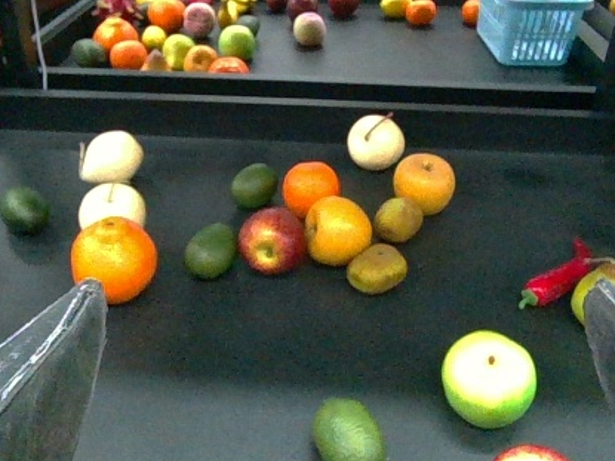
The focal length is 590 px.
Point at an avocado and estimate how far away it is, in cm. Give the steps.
Position in the image: (350, 440)
Opposite edges: (320, 459), (380, 429)
Span in the image = √((380 - 320)² + (459 - 429)²) = 67 px
Physical span ≈ 5.7 cm
Distance from the camera = focal length · physical span / span in the image = 590 · 5.7 / 67 = 50.2 cm
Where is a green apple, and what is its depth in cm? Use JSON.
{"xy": [488, 377], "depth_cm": 53.1}
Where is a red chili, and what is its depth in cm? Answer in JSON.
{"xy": [554, 276], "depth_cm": 69.6}
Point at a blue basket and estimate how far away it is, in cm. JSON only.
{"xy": [532, 15], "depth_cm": 132.4}
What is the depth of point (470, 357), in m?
0.546
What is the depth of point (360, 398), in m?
0.579
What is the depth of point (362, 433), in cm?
49.5
